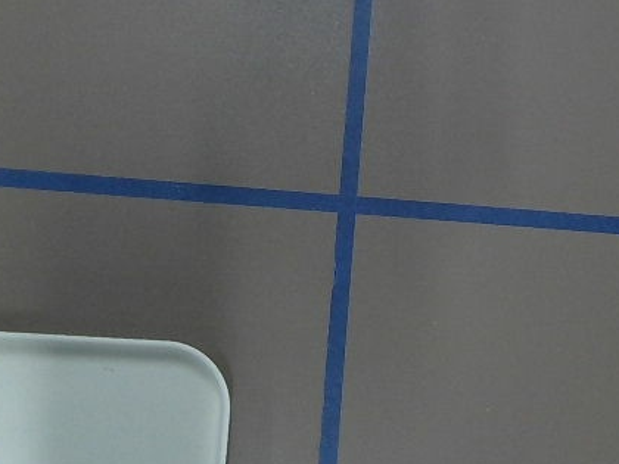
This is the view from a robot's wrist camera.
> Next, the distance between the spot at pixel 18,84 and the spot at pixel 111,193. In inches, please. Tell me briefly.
Approximately 3.1 inches.
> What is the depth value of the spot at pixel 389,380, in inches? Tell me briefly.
Depth: 14.8 inches.
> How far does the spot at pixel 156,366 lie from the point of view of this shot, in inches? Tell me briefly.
Somewhere near 14.6 inches.
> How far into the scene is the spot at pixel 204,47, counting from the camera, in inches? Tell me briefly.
About 15.2 inches from the camera.
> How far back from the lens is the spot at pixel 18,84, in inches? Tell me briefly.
Roughly 15.1 inches from the viewpoint.
